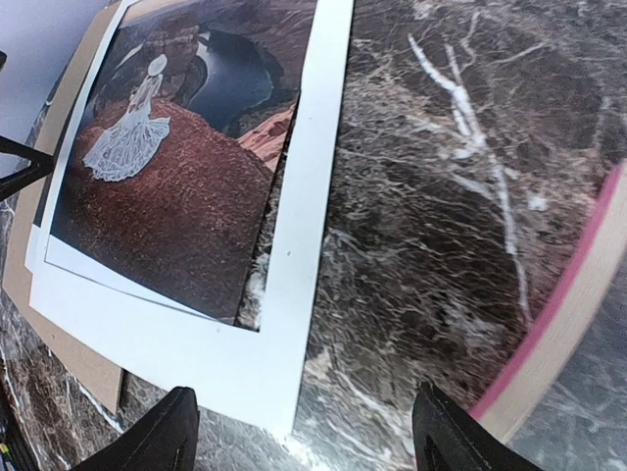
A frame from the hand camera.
<question>How much distance separates the camera from the point at 139,143 in inches?</question>
<answer>8.8 inches</answer>
<question>Let me know the depth of the point at 311,371. Report lengths in inches.</question>
<answer>5.9 inches</answer>
<question>Tell which is farther away: the point at 450,439 or the point at 346,359.</question>
<answer>The point at 346,359</answer>
